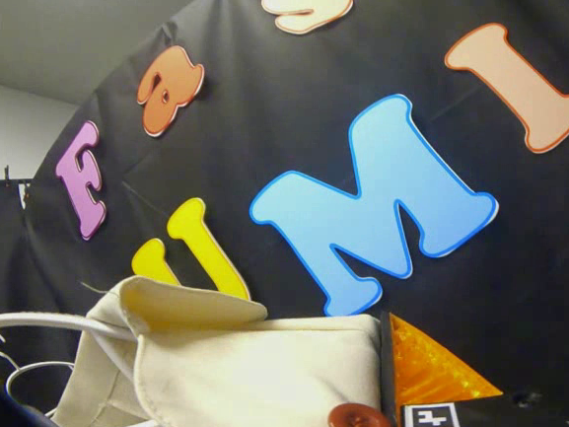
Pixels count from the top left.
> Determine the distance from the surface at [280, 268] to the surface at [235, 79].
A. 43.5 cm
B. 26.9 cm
A
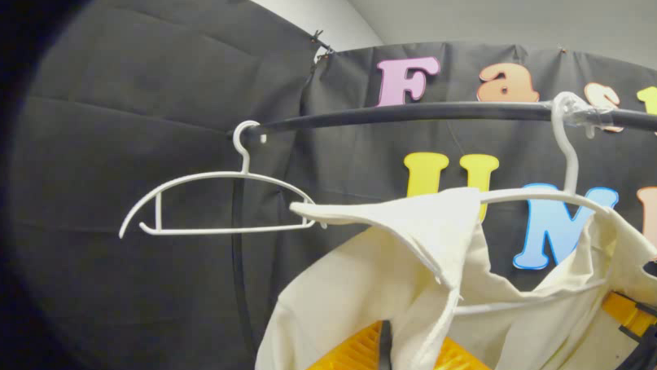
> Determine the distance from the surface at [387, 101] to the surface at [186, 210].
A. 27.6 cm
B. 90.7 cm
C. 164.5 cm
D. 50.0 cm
B
